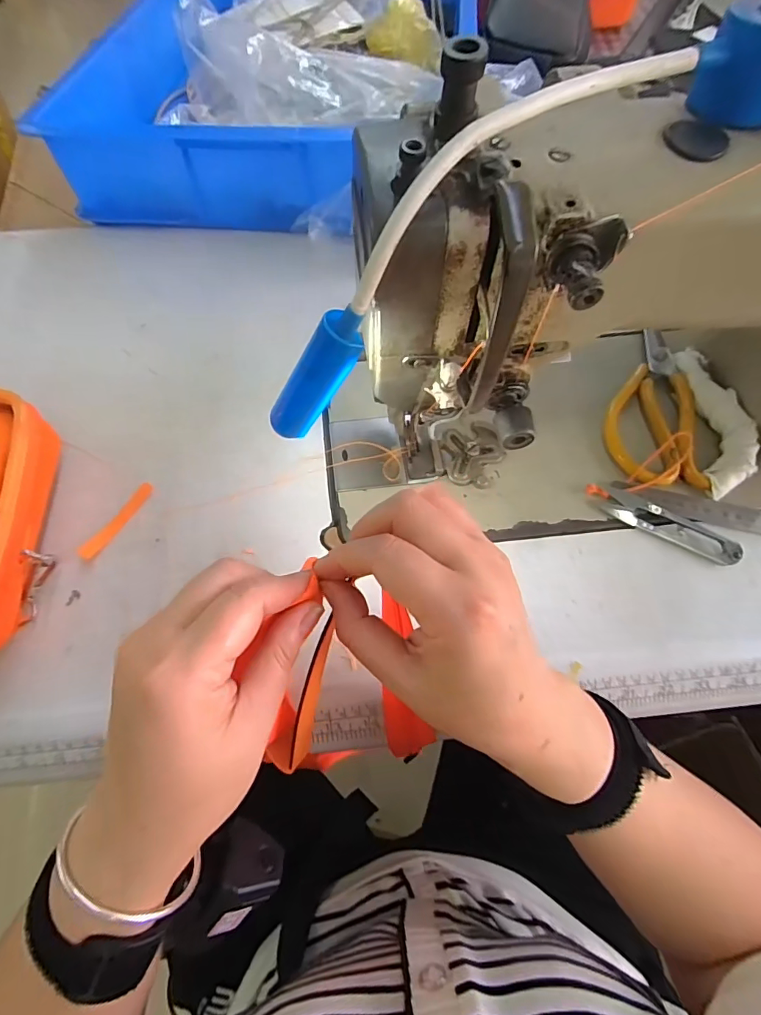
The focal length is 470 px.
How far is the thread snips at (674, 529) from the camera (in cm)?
34.7
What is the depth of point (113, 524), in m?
0.358
